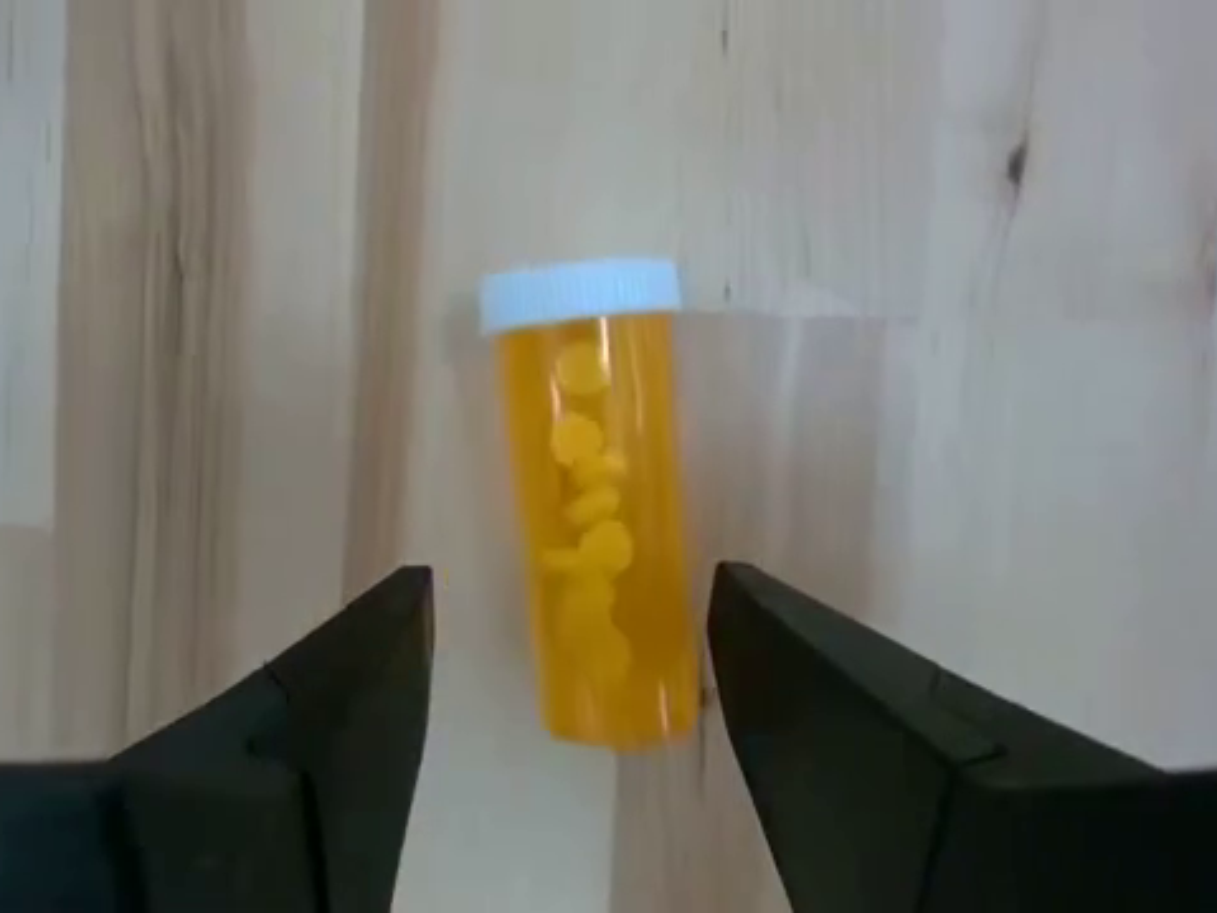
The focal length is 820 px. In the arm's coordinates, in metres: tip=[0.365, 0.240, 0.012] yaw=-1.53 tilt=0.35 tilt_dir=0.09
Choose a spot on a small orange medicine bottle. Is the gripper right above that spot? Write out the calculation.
Small orange medicine bottle: pixel (594, 518)
Where the gripper would land: (578, 597)
Gap right in the picture ≈ 0.001 m
Gap up in the picture ≈ 0.011 m
Picture right, in the arm's axes = (cos(yaw), sin(yaw)) = (cos(-1.53), sin(-1.53)) = (0.041, -0.999)
Picture up, in the arm's axes = (-sin(yaw), cos(yaw)) = (0.999, 0.041)
Move = gap right * picture right + gap up * picture up = 0.001 * (0.041, -0.999) + 0.011 * (0.999, 0.041) = (0.011, -0.001) m
Target = tip + move = (0.365, 0.240) + (0.011, -0.001) = (0.376, 0.239) m
Length of the move = sqrt(0.011^2 + (-0.001)^2) = 0.011 m
Lined up (within 0.02 m)? 0.011 < 0.02, so yes
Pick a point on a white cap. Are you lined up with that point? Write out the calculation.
White cap: pixel (581, 295)
Where the gripper would land: (578, 597)
Gap right in the picture ≈ 0.000 m
Gap up in the picture ≈ 0.041 m
Picture right, in the arm's axes = (cos(yaw), sin(yaw)) = (cos(-1.53), sin(-1.53)) = (0.041, -0.999)
Picture up, in the arm's axes = (-sin(yaw), cos(yaw)) = (0.999, 0.041)
Move = gap right * picture right + gap up * picture up = 0.000 * (0.041, -0.999) + 0.041 * (0.999, 0.041) = (0.041, 0.002) m
Target = tip + move = (0.365, 0.240) + (0.041, 0.002) = (0.406, 0.242) m
Length of the move = sqrt(0.041^2 + 0.002^2) = 0.041 m
Lined up (within 0.02 m)? 0.041 >= 0.02, so no
